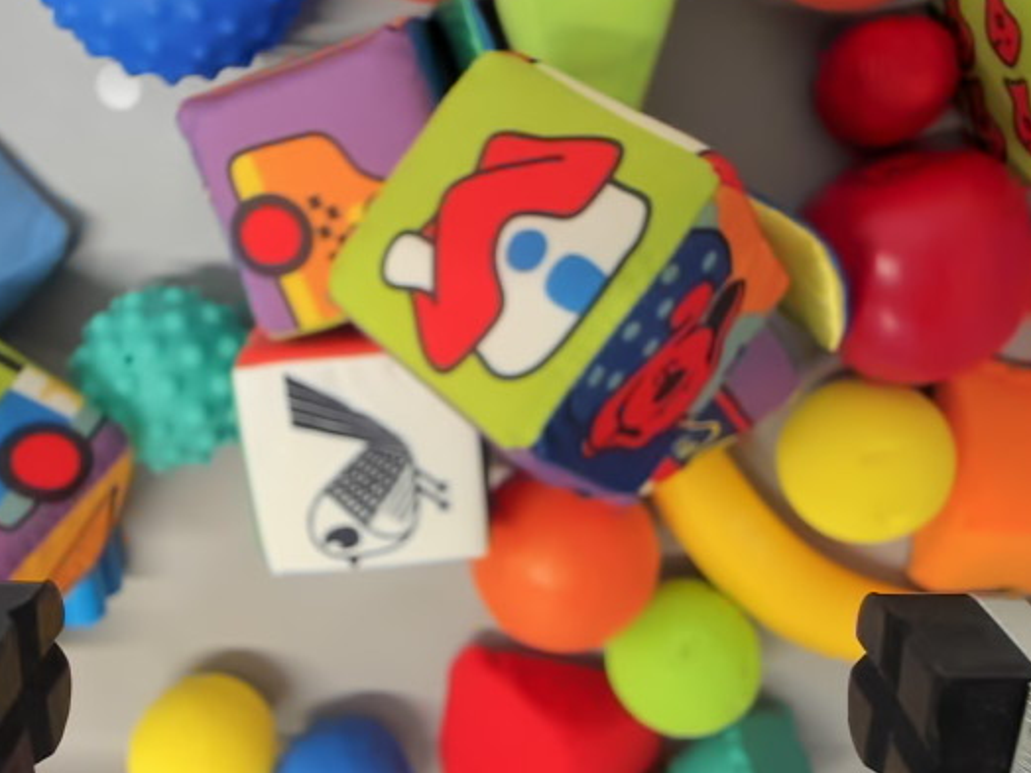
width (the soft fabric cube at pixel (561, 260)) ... 10.2 cm
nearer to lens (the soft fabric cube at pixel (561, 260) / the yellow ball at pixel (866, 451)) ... The soft fabric cube
